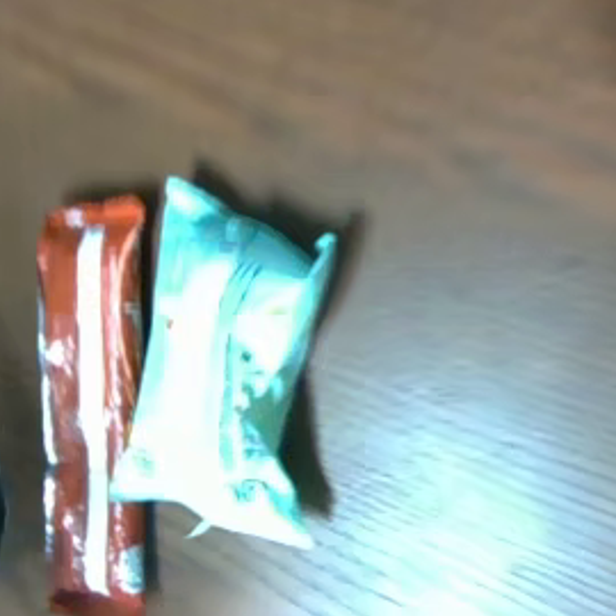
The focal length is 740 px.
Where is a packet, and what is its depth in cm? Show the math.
Location: (240, 284)
Endpoints: (209, 526), (263, 227)
Apparent span = √((263 - 209)² + (526 - 227)²) = 304 px
True span ≈ 10.9 cm
Distance from the camera = focal length × true span / apparent span = 740 × 10.9 / 304 = 26.5 cm
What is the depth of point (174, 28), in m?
0.30
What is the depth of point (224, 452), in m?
0.25
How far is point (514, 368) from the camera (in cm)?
25.2
